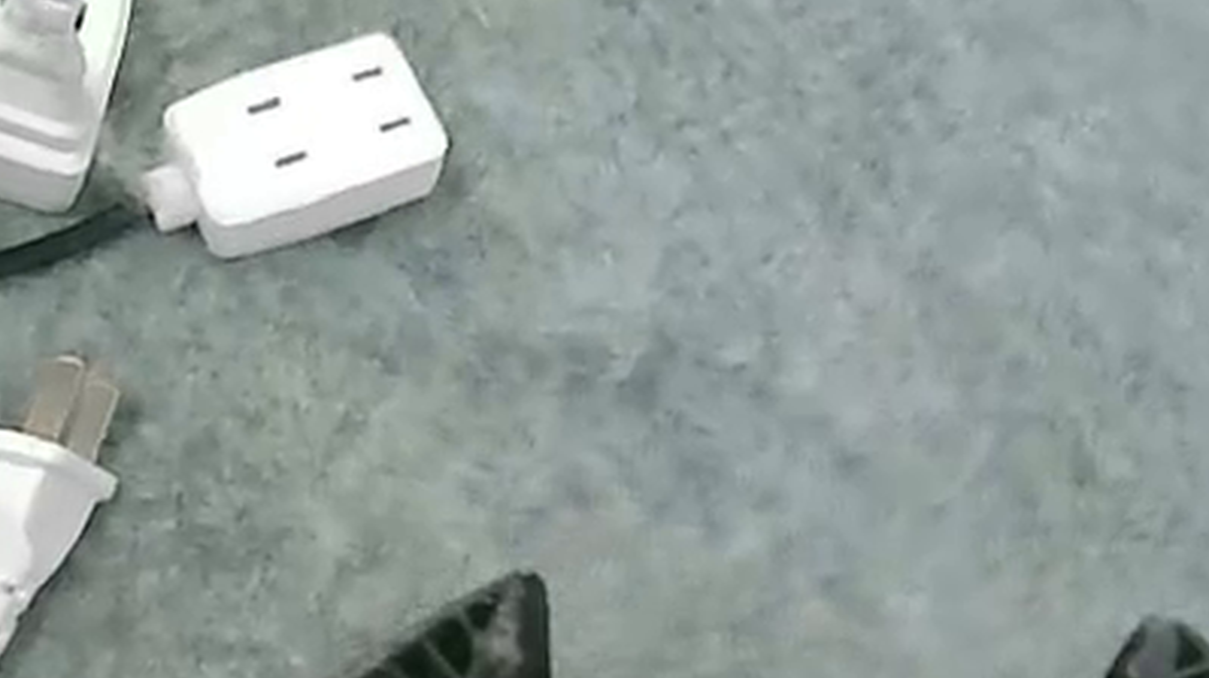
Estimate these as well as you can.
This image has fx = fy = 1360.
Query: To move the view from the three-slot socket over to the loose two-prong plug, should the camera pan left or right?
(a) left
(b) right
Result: (a)
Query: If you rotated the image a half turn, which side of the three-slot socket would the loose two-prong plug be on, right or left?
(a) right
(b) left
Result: (a)
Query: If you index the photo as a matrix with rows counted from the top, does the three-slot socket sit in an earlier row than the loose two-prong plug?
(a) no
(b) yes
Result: (b)
